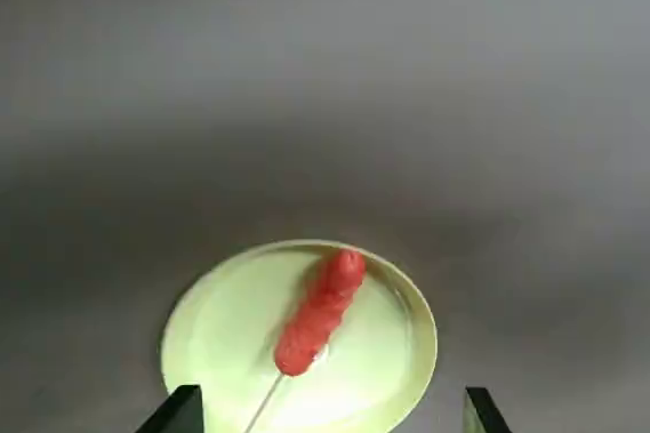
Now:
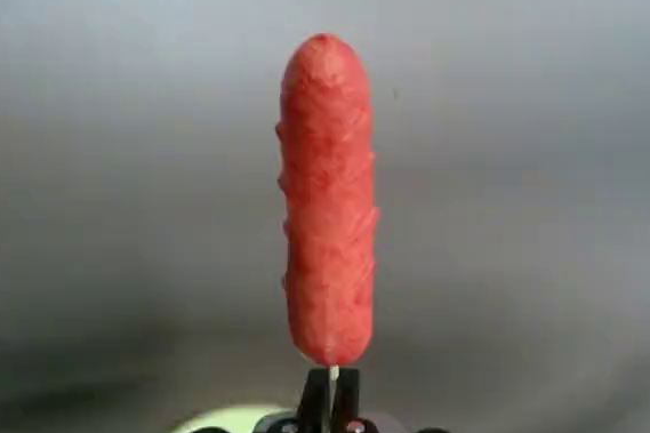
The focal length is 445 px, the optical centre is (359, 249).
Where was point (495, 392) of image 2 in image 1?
[589, 167]
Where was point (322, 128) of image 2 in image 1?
moved
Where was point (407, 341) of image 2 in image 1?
[470, 103]
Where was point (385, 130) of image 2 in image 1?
out of view
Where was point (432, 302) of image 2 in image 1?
[500, 37]
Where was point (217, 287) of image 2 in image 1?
[196, 51]
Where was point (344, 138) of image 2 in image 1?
moved
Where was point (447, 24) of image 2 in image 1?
out of view
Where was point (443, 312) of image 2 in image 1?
[517, 52]
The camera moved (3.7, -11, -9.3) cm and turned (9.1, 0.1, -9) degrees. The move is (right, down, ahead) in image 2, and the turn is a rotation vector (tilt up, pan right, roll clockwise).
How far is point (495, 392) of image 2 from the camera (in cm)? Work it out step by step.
In image 1: (589, 167)
Lens distortion: small
Corrected for the turn = (589, 167) rotated by (-9.1, -0.1, 9) degrees = (590, 275)
Parallax in y = 275 - 392 = -117 px
Pixels from centre = 275 - 249 = 26 px
Depth = (focal length × move down - pixels from centre × move ahead) / parallax = (445 × (-11) - 26 × (-9.3)) / (-117) = (-4895 - (-241.8)) / (-117) = -4653.2 / (-117) = 39.8 cm
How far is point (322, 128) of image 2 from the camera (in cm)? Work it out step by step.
In image 1: it moved, so can't triangulate
Estimated depth ≈ 12.0 cm
